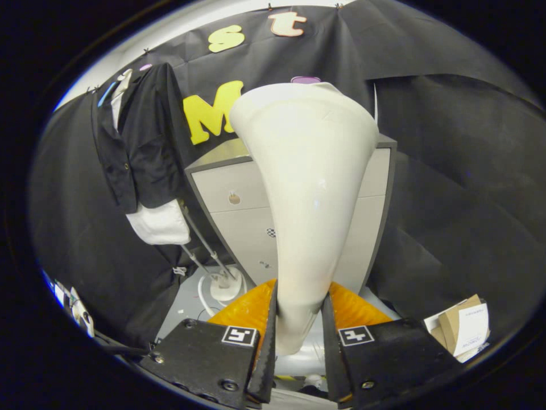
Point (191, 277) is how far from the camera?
Approximately 1358 mm
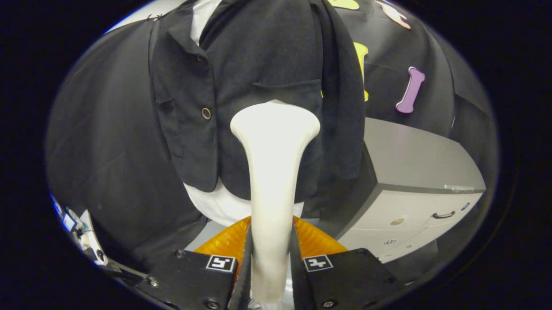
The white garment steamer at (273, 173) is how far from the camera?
Approximately 127 mm
